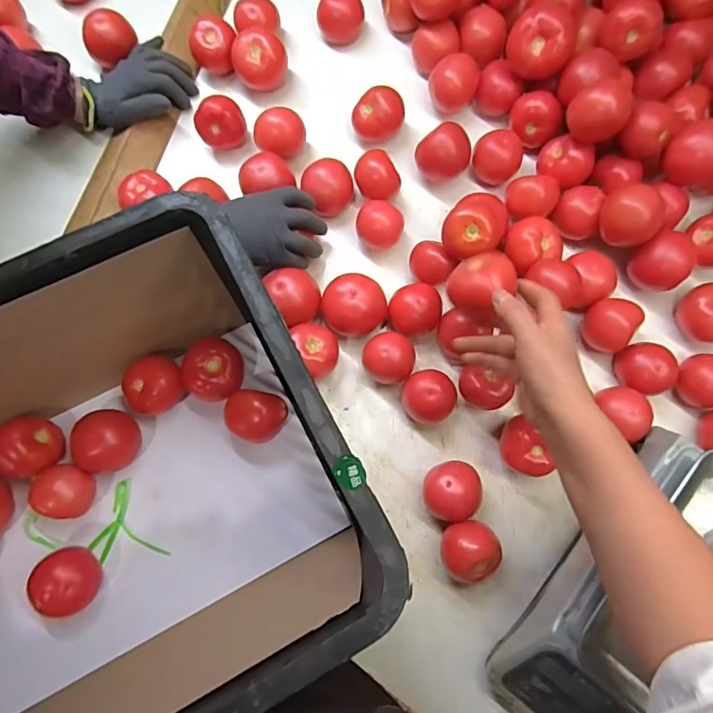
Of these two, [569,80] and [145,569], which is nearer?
[145,569]

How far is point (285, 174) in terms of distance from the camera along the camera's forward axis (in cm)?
58.0

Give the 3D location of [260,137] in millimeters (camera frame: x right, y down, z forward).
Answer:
(-125, -284, 593)

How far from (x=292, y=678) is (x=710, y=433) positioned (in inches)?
20.93

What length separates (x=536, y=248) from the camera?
0.537 metres

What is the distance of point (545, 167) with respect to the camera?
578 millimetres

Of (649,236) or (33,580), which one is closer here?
(33,580)

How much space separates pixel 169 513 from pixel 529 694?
16.89 inches

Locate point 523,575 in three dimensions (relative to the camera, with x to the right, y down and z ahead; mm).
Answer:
(195, 255, 527)

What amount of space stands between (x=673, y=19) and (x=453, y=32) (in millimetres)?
279

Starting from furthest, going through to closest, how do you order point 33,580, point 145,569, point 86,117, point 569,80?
point 86,117, point 569,80, point 145,569, point 33,580

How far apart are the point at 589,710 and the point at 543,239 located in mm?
493

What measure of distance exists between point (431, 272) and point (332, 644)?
1.335 feet

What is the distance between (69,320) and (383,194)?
0.382 m

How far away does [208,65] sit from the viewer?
2.071ft

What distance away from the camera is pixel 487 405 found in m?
0.530

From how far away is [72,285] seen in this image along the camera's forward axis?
1.168 feet

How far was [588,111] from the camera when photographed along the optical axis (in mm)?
515

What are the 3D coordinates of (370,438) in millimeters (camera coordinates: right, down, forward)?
(17, 101, 563)

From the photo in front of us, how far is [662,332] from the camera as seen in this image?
58.4 centimetres

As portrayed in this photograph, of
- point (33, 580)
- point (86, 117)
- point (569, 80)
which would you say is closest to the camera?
point (33, 580)

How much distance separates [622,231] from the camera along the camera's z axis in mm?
534
